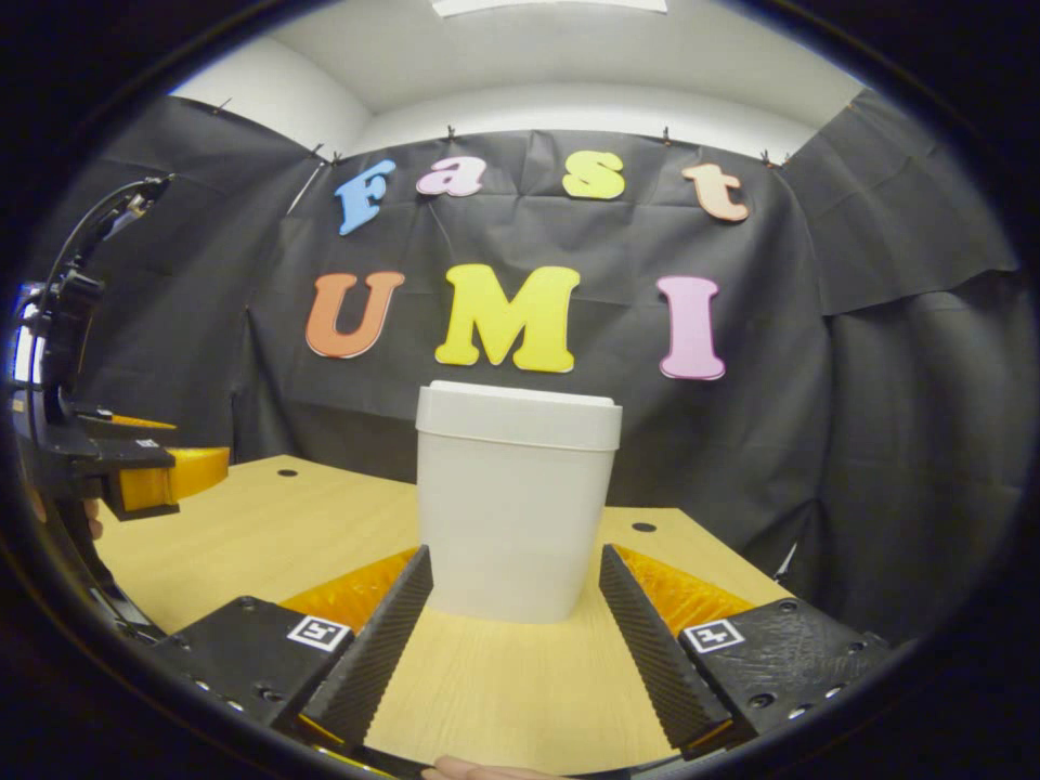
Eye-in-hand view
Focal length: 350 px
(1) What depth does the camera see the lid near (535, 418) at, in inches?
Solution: 11.5 inches
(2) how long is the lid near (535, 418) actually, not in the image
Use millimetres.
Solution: 181 millimetres
